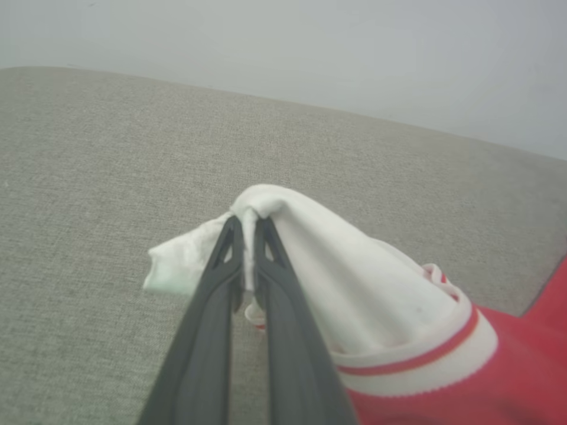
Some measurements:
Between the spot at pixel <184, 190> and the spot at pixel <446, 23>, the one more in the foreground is the spot at pixel <184, 190>.
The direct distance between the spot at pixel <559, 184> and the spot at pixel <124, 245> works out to 48.4 cm.
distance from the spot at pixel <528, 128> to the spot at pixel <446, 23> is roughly 30.9 cm
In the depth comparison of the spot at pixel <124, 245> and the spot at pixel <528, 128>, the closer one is the spot at pixel <124, 245>.
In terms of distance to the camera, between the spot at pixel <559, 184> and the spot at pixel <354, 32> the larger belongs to the spot at pixel <354, 32>.
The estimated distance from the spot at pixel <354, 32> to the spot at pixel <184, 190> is 44.5 cm.
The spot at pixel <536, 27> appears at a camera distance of 48.9 cm.
